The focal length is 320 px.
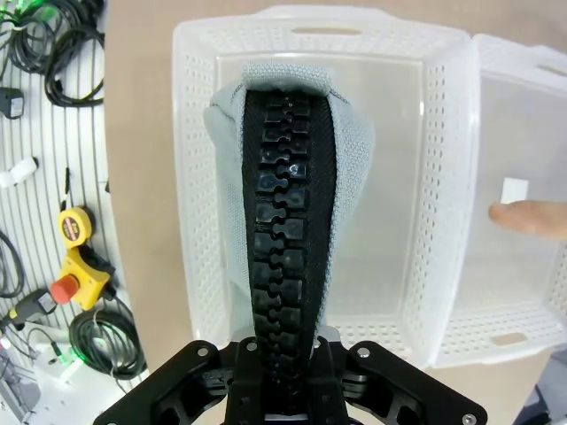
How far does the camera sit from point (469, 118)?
0.199 metres

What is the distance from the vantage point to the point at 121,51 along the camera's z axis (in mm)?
264

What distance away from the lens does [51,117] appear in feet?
1.373

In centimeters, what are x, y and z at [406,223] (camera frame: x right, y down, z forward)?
(11.8, 0.5, 29.6)

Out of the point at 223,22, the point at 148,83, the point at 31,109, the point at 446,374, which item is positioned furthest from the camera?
the point at 31,109

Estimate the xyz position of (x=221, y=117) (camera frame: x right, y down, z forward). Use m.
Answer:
(-0.023, -0.037, 0.112)

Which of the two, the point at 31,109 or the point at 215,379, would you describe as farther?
the point at 31,109

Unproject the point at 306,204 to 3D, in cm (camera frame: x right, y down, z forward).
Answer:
(0.6, -0.4, 8.4)

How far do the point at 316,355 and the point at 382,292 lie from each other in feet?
0.763

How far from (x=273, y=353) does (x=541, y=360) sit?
0.506 m

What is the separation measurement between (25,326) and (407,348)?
2.462 feet

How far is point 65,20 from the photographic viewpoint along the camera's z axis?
350mm

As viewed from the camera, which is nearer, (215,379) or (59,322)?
(215,379)

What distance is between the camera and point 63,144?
43.1cm

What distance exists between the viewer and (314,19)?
0.187 metres

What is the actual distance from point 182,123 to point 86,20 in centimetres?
34.4

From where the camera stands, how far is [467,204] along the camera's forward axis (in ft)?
0.706

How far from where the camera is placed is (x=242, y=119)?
9.0 centimetres

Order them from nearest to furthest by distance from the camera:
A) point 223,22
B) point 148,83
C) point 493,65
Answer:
point 223,22 < point 493,65 < point 148,83

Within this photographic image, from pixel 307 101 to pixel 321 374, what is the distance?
3.32 inches

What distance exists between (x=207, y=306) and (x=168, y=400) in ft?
0.622

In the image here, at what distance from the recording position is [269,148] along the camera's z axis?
85 mm

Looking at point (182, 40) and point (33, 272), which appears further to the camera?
point (33, 272)
